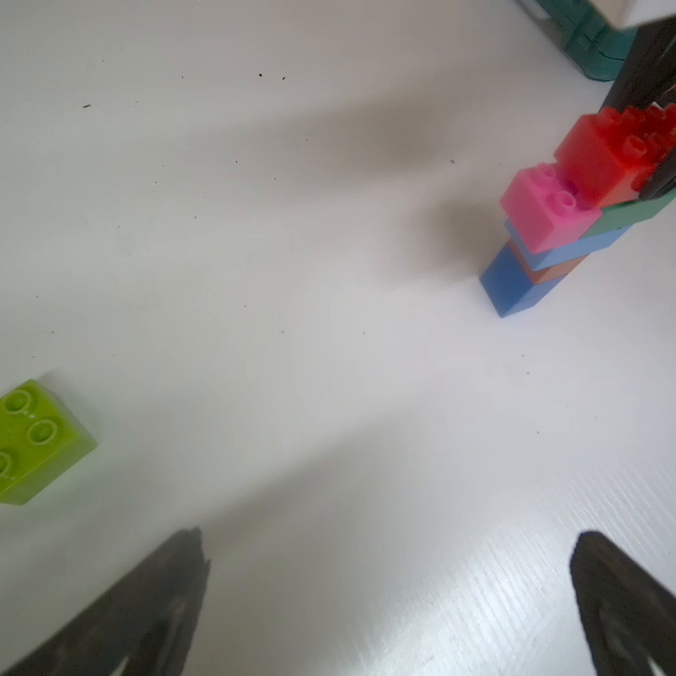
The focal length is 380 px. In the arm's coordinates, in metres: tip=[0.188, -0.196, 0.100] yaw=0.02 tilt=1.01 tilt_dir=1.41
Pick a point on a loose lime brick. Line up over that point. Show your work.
Loose lime brick: at (20, 440)
Going straight down, the gripper lands at: (337, 555)
Offset right in the image: about -0.126 m
Offset up in the image: about 0.036 m
Image right, in the arm's axes = (cos(yaw), sin(yaw)) = (cos(0.02), sin(0.02)) = (1.000, 0.020)
Image up, in the arm's axes = (-sin(yaw), cos(yaw)) = (-0.020, 1.000)
Move = offset right * image right + offset up * image up = -0.126 * (1.000, 0.020) + 0.036 * (-0.020, 1.000) = (-0.127, 0.033) m
Target = tip + move = (0.188, -0.196) + (-0.127, 0.033) = (0.061, -0.163) m
Distance to move = sqrt((-0.127)^2 + 0.033^2) = 0.131 m
Lined up already (within 0.02 m)? 0.131 >= 0.02, so no
